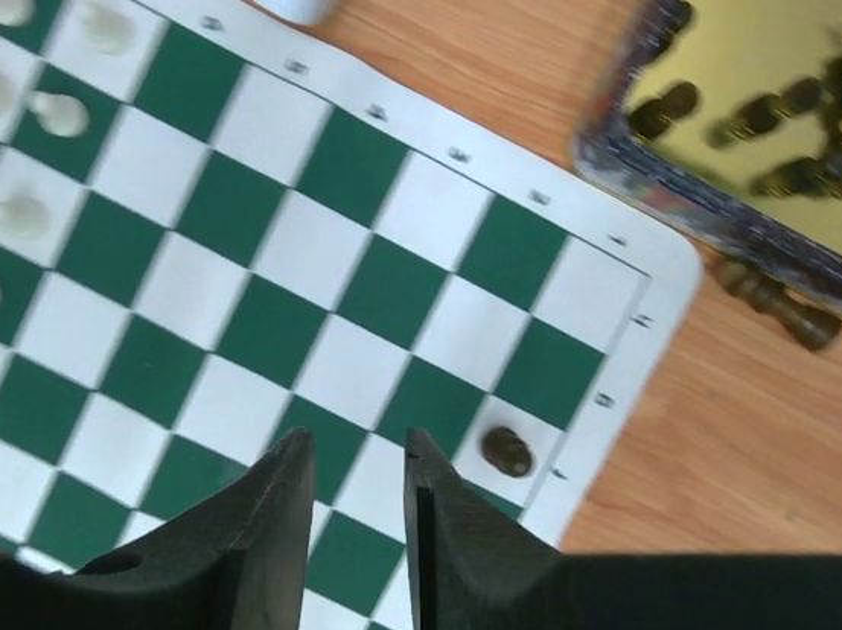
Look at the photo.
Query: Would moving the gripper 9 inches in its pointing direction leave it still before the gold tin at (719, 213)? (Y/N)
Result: N
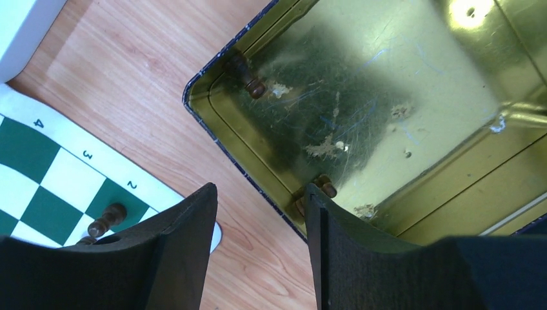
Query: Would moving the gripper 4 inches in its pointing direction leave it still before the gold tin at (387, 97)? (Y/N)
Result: N
